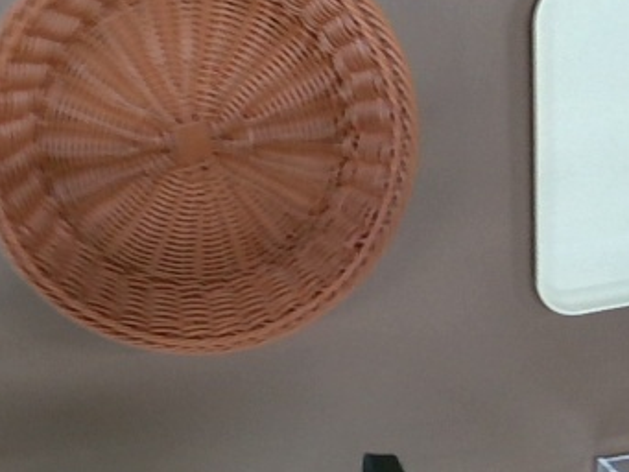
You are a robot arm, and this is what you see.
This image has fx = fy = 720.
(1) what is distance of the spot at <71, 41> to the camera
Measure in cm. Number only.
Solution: 47
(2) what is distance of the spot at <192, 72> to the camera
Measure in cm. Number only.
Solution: 49
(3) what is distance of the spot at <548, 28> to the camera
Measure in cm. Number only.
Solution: 54
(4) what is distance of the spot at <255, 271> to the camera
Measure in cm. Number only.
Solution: 54
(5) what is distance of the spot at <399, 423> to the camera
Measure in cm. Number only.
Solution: 63
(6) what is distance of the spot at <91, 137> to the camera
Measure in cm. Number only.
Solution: 49
